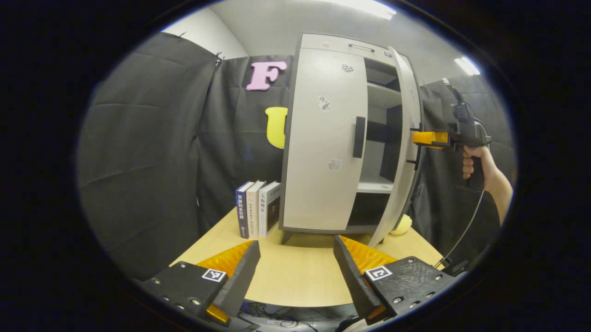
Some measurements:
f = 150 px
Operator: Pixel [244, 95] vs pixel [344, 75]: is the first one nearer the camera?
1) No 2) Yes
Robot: 1)
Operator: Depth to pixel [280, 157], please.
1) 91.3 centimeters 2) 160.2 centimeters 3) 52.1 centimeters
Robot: 1)
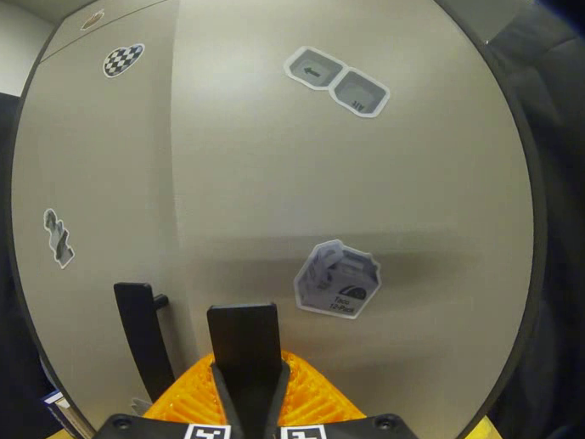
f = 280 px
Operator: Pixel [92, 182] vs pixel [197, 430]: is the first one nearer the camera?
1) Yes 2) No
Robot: 2)
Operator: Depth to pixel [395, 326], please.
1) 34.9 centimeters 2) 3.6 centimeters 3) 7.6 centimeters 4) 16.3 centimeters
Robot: 4)
